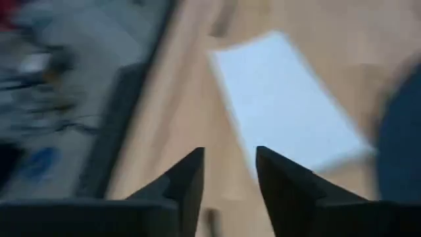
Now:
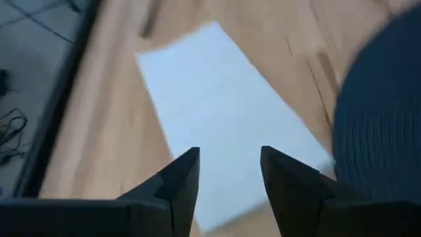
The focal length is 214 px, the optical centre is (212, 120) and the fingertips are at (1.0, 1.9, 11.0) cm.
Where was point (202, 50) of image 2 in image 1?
[267, 54]
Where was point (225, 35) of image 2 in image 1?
[287, 44]
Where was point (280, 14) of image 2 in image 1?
[340, 28]
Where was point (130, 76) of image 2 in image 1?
[203, 68]
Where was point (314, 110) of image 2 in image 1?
[362, 109]
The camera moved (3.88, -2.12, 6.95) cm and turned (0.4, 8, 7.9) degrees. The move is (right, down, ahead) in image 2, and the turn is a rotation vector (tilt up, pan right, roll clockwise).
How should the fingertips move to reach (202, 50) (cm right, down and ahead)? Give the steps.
Match in image 1: (267, 54)
Lens distortion: small
With the camera's turn undone = (267, 54) rotated by (-0.4, -8, -7.9) degrees = (227, 52)
Disparity in x = 227 - 202 = 25 px
Pixels from centre = 227 - 212 = 15 px
Depth = (focal length * move right - pixels from centre * move ahead) / disparity = (214 * 3.88 - 15 * 6.95) / 25 = (830.32 - 104.25) / 25 = 726.07 / 25 = 29.0 cm
Right of the camera = (x - centre x) * depth / focal length = (202 - 212) * 29.0 / 214 = -1.4 cm
Down from the camera = (y - centre y) * depth / focal length = (50 - 120) * 29.0 / 214 = -9.5 cm
From the fingertips = (right, down, depth) - fingertips = (-1.4, -9.5, 29.0) - (1.0, 1.9, 11.0) = (-2.4, -11.4, 18.0) cm
Between the fingers? no
